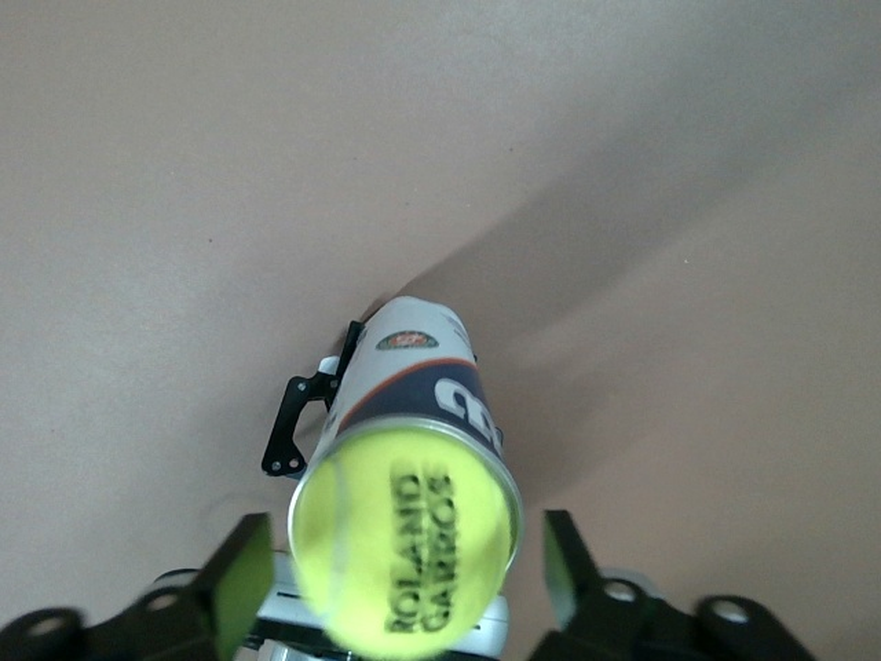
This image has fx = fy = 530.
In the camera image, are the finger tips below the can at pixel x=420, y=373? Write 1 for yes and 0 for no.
1
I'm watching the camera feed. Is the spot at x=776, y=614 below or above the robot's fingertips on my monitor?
below
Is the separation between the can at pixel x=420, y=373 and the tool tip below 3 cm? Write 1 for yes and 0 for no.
0
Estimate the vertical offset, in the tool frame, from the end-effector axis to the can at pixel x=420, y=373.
up 4.3 cm
